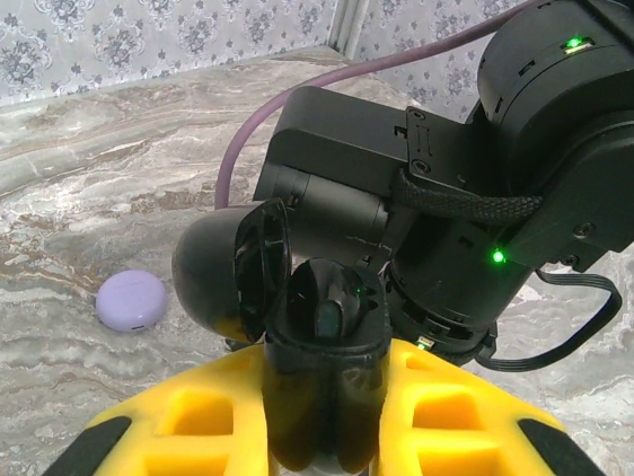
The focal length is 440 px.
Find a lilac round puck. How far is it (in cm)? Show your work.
Position in the image: (131, 301)
Edge pixels: (96, 300), (167, 300)
Span in the image = 167 − 96 = 71 px
Actual span ≈ 4.9 cm
Distance from the camera = focal length × actual span / span in the image = 440 × 4.9 / 71 = 30.4 cm
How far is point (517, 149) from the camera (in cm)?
13.3
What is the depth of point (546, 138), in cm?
12.9
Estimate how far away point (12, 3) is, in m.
0.451
